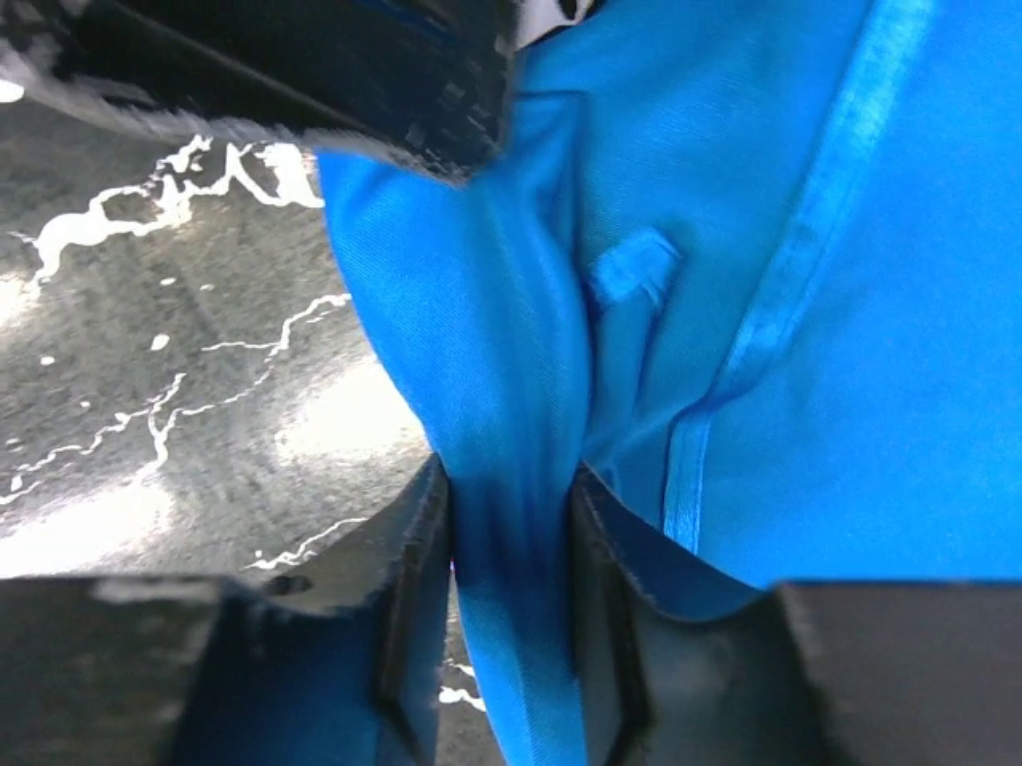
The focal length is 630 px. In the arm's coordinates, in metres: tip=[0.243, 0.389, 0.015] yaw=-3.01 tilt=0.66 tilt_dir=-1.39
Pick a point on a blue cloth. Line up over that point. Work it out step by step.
Blue cloth: pixel (725, 283)
Going straight down, the gripper lands at: (510, 471)
Gap right in the picture ≈ 0.047 m
Gap up in the picture ≈ 0.044 m
Picture right, in the arm's axes = (cos(yaw), sin(yaw)) = (cos(-3.01), sin(-3.01)) = (-0.991, -0.131)
Picture up, in the arm's axes = (-sin(yaw), cos(yaw)) = (0.131, -0.991)
Move = gap right × picture right + gap up × picture up = 0.047 × (-0.991, -0.131) + 0.044 × (0.131, -0.991) = (-0.041, -0.050) m
Target = tip + move = (0.243, 0.389) + (-0.041, -0.050) = (0.202, 0.339) m
Distance to move = √((-0.041)² + (-0.050)²) = 0.065 m
Lined up before moving (within 0.02 m)? 0.065 ≥ 0.02, so no
